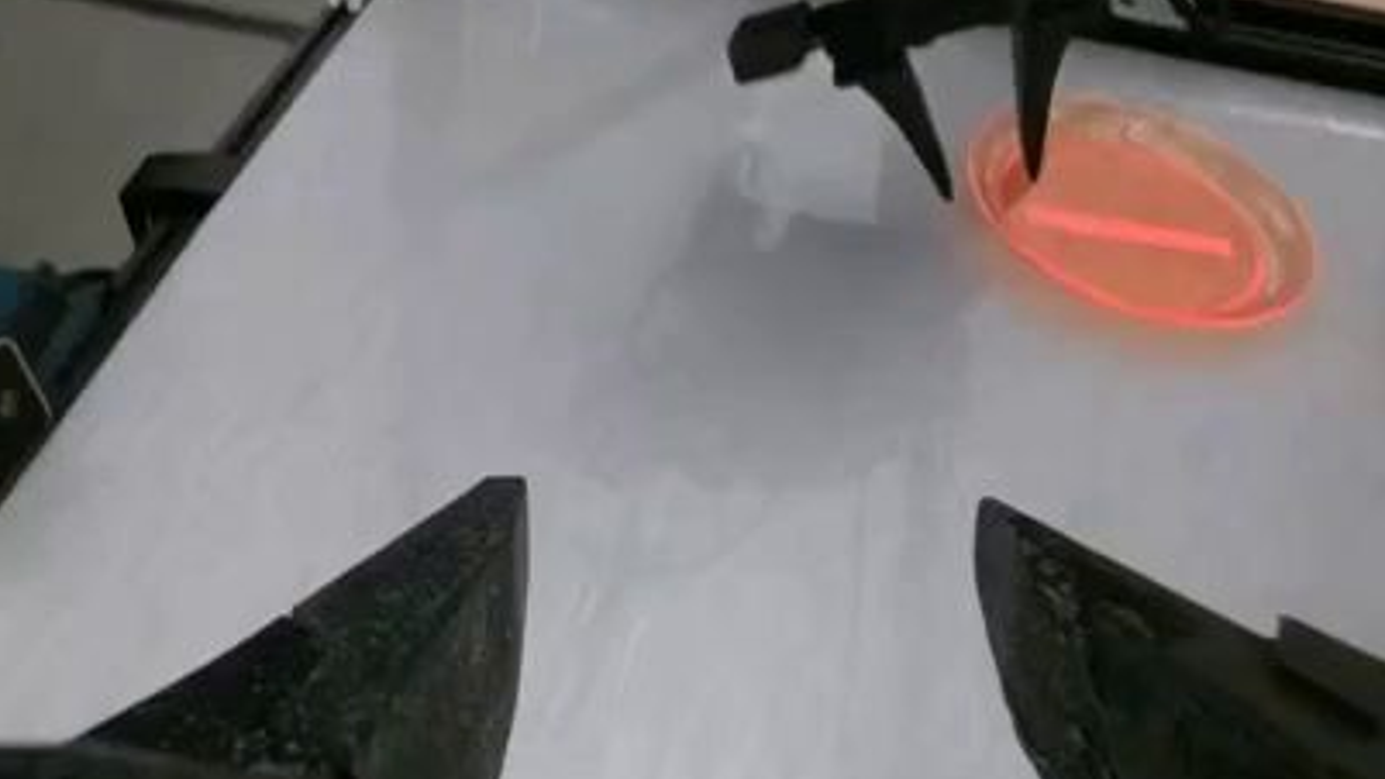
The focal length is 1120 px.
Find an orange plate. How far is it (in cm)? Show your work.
Position in the image: (1148, 222)
Opposite edges: (983, 134), (1303, 294)
Size in the image = √((1303 − 983)² + (294 − 134)²) = 358 px
Actual size ≈ 15.2 cm
Depth = focal length × actual size ÷ size in the image = 1120 × 15.2 ÷ 358 = 47.6 cm
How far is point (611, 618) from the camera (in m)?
0.335
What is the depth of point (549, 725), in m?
0.310
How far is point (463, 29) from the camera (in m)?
0.555
